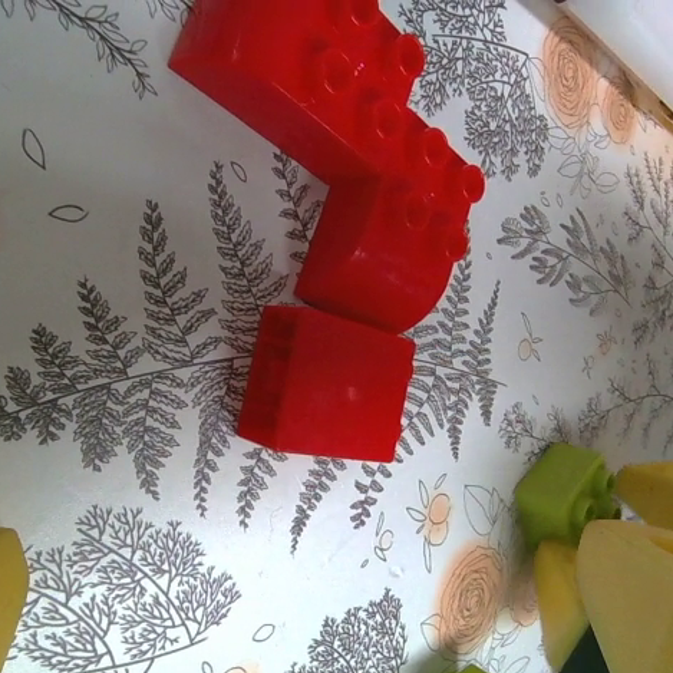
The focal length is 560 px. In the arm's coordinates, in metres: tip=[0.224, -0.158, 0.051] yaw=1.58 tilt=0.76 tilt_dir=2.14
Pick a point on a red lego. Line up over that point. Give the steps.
Red lego: pixel (329, 379)
Where the gripper would land: (191, 491)
Offset right in the picture ~ 0.026 m
Offset up in the picture ~ 0.024 m
Picture right, in the arm's axes = (cos(yaw), sin(yaw)) = (cos(1.58), sin(1.58)) = (-0.009, 1.000)
Picture up, in the arm's axes = (-sin(yaw), cos(yaw)) = (-1.000, -0.009)
Move = offset right * picture right + offset up * picture up = 0.026 * (-0.009, 1.000) + 0.024 * (-1.000, -0.009) = (-0.024, 0.026) m
Target = tip + move = (0.224, -0.158) + (-0.024, 0.026) = (0.200, -0.132) m
Distance to move = sqrt((-0.024)**2 + 0.026**2) = 0.035 m
Already lined up (within 0.02 m)? 0.035 >= 0.02, so no
